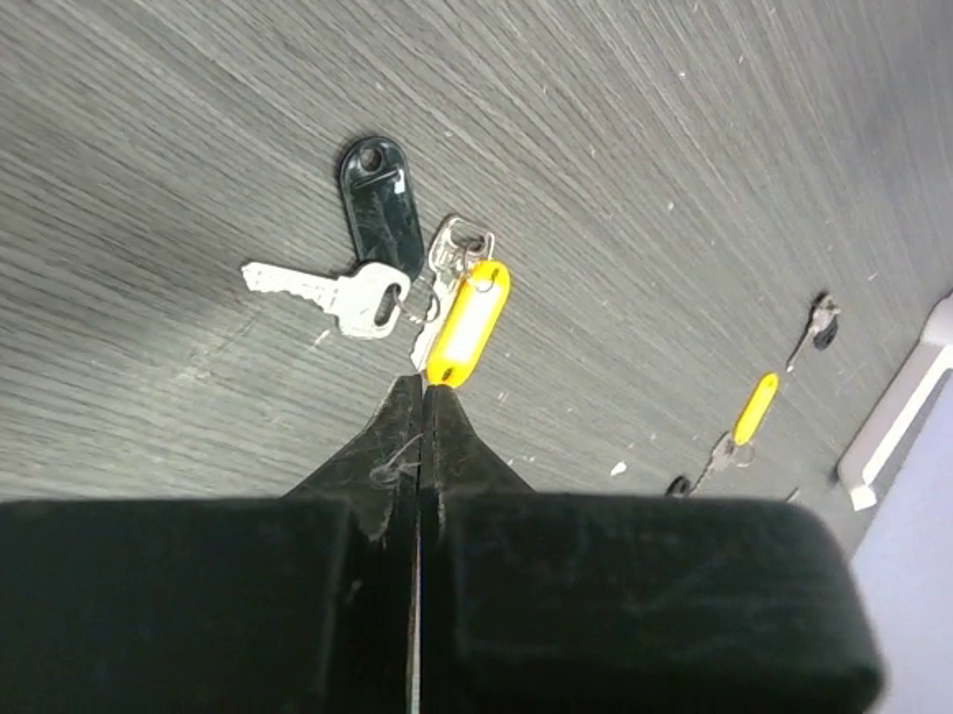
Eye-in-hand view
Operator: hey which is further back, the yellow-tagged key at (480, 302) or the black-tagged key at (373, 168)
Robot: The yellow-tagged key.
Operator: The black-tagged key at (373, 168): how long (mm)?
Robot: Approximately 39mm.
